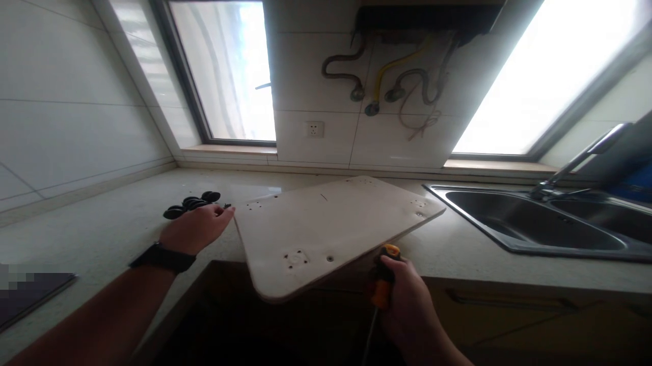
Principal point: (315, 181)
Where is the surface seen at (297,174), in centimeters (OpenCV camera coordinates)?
(-9.3, -4.5, 82.5)

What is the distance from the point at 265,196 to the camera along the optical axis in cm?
44.4

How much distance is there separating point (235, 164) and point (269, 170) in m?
0.189

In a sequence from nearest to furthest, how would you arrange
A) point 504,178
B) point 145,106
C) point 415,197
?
point 415,197 < point 145,106 < point 504,178

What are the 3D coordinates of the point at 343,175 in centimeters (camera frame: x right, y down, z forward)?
(14.4, -3.7, 81.7)

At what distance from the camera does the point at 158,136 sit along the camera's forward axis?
2.515 ft

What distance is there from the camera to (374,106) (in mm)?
603

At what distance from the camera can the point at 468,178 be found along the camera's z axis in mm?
841

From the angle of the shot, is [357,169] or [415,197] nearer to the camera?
[415,197]

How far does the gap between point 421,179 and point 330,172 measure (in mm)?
491

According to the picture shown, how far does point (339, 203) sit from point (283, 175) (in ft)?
1.648

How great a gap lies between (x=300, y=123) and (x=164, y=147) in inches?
28.18

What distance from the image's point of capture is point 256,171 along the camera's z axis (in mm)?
846

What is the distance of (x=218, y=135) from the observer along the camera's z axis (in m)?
1.017

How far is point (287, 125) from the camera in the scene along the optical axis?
701 millimetres

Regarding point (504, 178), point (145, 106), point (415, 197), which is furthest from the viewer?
point (504, 178)

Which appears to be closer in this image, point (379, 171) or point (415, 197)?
point (415, 197)

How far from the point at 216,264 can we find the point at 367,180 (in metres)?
0.513

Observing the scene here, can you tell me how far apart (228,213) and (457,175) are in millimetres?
1064

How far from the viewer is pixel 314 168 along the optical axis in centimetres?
81.2

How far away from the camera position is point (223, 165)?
857 millimetres

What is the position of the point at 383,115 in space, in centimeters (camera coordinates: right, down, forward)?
(27.8, -35.5, 65.0)
